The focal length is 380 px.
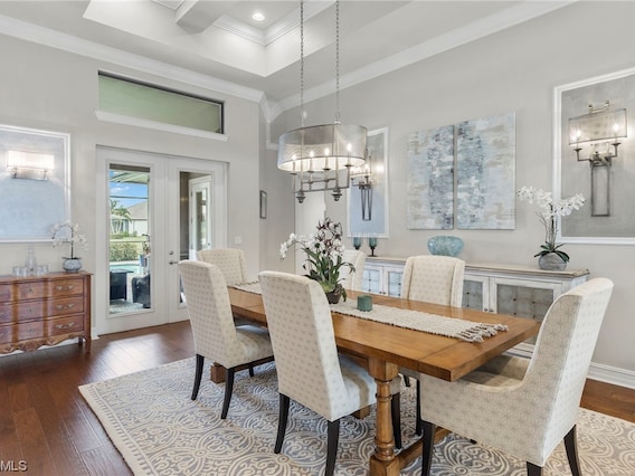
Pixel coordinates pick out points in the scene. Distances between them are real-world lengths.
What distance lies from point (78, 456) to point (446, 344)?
212 centimetres

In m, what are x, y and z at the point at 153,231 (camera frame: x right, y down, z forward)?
(-2.17, -0.08, 4.98)

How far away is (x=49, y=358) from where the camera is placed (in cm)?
380

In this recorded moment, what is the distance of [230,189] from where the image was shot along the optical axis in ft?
18.6

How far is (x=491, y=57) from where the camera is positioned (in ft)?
13.0

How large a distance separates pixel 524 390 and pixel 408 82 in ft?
13.3

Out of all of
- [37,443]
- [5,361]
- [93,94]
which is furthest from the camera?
[93,94]

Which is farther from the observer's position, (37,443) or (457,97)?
(457,97)

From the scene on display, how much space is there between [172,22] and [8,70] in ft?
5.82

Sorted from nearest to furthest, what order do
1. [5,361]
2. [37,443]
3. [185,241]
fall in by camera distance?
1. [37,443]
2. [5,361]
3. [185,241]

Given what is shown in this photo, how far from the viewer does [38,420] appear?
8.28 feet

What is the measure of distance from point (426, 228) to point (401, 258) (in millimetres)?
459

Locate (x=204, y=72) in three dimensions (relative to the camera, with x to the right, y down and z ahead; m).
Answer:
(-1.53, -2.24, 5.09)

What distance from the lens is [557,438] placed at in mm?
1620

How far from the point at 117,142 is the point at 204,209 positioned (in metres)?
1.42

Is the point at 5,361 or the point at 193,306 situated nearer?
the point at 193,306

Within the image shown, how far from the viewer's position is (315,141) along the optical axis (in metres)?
2.75

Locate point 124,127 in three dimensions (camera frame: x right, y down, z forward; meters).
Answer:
(-2.39, -1.36, 4.64)

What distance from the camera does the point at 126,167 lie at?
4.80 meters

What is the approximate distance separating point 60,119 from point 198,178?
1.76m

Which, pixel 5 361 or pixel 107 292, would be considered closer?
pixel 5 361

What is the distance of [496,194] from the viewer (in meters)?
3.89

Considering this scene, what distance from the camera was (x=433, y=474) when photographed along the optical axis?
6.57 ft
